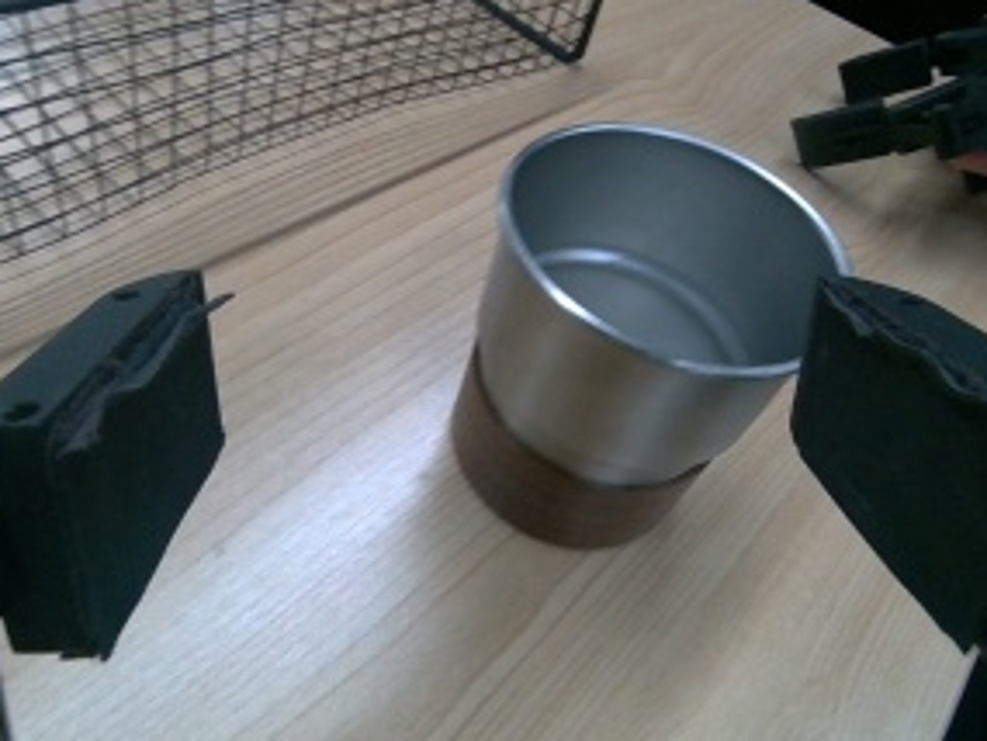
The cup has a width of 60 mm.
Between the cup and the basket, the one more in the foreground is the cup.
